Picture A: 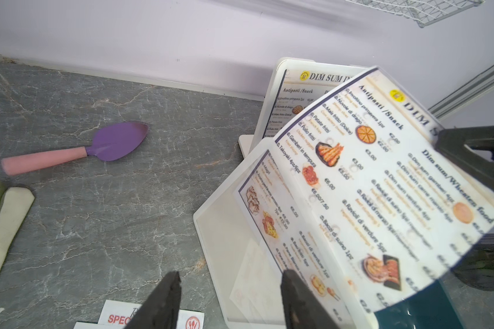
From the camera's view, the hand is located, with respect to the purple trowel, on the right.
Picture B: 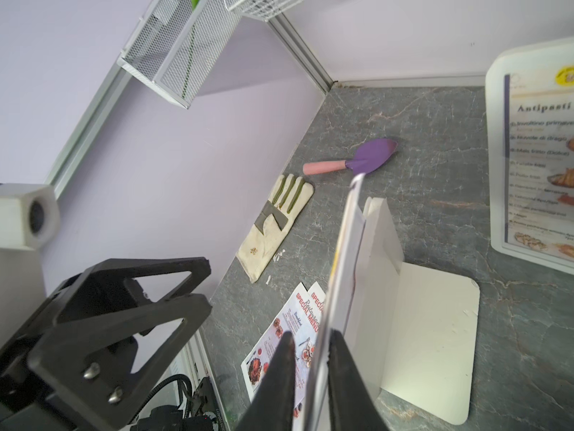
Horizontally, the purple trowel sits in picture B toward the right.
